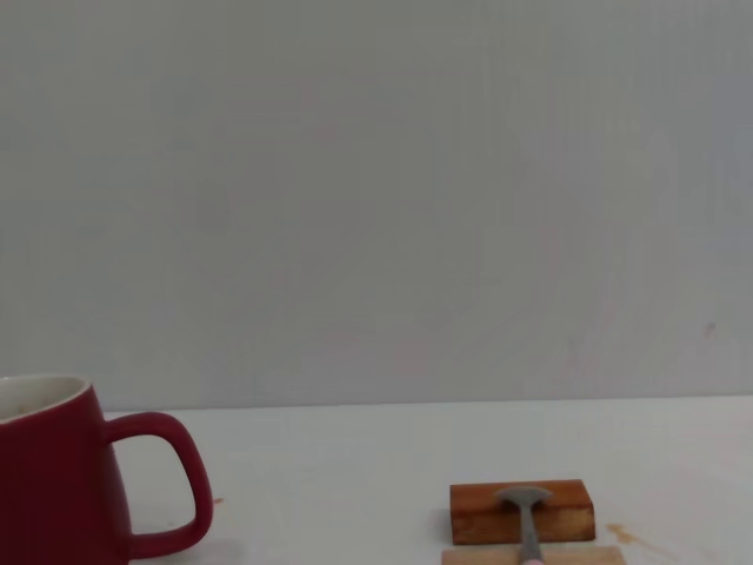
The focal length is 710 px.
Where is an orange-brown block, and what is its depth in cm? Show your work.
Location: (482, 518)
Edges: (451, 514), (593, 510)
Size in the image = sqrt((593 - 451)**2 + (514 - 510)**2) = 142 px
Physical size ~ 6.1 cm
Distance from the camera = focal length * physical size / size in the image = 710 * 6.1 / 142 = 30.5 cm
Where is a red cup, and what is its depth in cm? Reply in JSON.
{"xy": [64, 506], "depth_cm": 26.2}
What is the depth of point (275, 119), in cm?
48.2
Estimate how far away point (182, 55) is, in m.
0.479
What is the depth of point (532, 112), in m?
0.465
